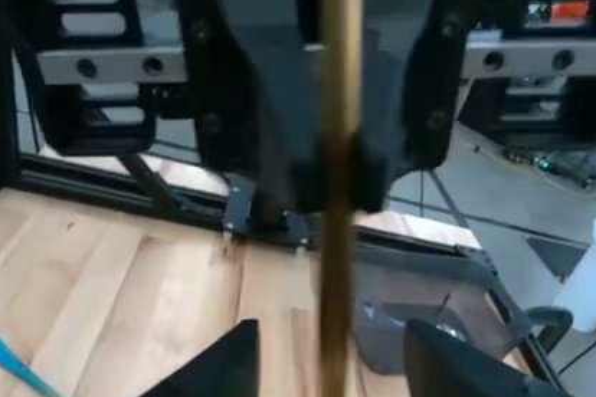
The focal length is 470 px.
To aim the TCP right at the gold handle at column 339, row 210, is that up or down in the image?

up

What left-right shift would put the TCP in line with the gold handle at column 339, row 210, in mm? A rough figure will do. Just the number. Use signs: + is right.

-3

